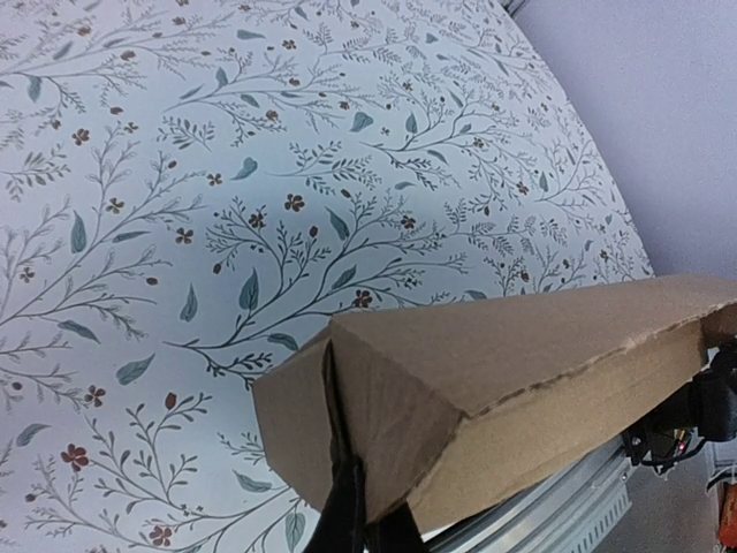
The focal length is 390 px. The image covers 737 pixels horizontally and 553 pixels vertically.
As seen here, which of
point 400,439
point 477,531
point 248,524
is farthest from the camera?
point 477,531

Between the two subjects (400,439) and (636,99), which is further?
(636,99)

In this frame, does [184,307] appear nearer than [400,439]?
No

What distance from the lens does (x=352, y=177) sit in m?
0.346

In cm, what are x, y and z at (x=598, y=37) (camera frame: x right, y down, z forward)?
(43.0, -42.9, 54.7)

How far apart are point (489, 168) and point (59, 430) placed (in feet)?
1.557

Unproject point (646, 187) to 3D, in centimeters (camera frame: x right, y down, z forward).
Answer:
(48.9, -14.5, 55.1)

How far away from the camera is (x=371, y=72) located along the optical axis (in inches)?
15.96

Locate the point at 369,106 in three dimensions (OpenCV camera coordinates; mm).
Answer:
(5, -171, 385)

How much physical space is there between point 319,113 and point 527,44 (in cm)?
50.6

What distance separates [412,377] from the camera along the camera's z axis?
0.066m

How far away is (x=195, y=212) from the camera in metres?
0.281

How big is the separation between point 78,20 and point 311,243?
36.6 cm

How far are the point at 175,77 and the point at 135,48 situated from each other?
64 millimetres

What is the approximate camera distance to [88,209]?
24.6 cm

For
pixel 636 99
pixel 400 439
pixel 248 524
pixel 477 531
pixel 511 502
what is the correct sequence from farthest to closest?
pixel 636 99
pixel 511 502
pixel 477 531
pixel 248 524
pixel 400 439

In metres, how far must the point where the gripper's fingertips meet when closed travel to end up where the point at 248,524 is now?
0.194

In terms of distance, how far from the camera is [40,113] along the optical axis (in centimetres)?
24.7

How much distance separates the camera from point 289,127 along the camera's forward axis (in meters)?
0.338

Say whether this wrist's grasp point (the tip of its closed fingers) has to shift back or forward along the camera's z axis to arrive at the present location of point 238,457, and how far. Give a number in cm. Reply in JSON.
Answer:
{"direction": "forward", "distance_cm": 14.4}

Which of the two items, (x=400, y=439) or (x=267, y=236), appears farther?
(x=267, y=236)

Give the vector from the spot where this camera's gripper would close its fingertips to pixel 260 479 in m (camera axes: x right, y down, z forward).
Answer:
(-0.071, 0.090, 0.144)

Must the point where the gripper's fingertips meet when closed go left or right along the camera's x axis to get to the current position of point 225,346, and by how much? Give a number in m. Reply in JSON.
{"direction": "left", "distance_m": 0.098}

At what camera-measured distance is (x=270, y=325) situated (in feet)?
0.906

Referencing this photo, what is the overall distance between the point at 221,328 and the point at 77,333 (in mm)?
106

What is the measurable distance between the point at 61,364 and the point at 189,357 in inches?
3.74

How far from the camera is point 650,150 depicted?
53.0 centimetres
